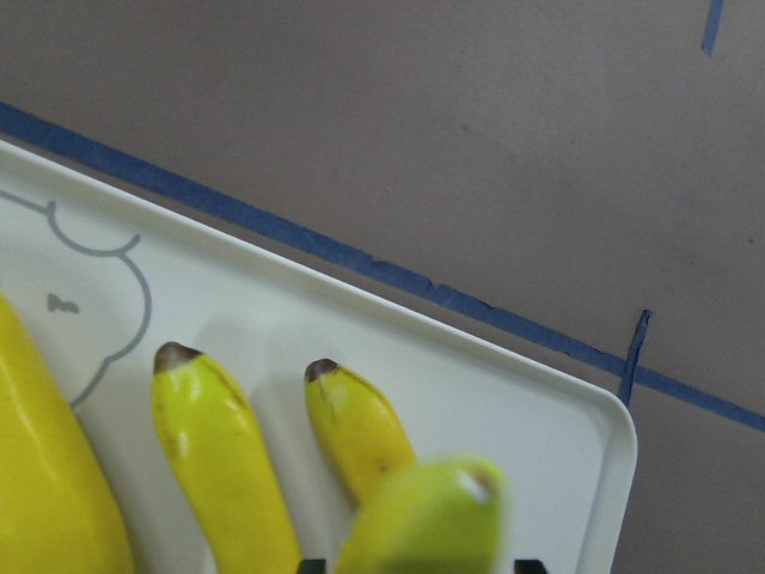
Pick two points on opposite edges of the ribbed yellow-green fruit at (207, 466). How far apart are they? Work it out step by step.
True size ≈ 3.0 cm
Edge pixels: (176, 477), (265, 446)
Apparent size = √((265 - 176)² + (477 - 446)²) = 94 px
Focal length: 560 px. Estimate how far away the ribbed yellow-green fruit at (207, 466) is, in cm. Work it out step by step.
Depth = focal length · true size / apparent size = 560 · 3.0 / 94 = 17.9 cm
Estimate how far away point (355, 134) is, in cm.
24.3
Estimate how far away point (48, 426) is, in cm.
17.1
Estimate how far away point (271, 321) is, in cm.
22.5
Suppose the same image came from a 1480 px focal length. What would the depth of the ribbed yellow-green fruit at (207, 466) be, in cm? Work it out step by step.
Depth = focal length · true size / apparent size = 1480 · 3.0 / 94 = 47.2 cm
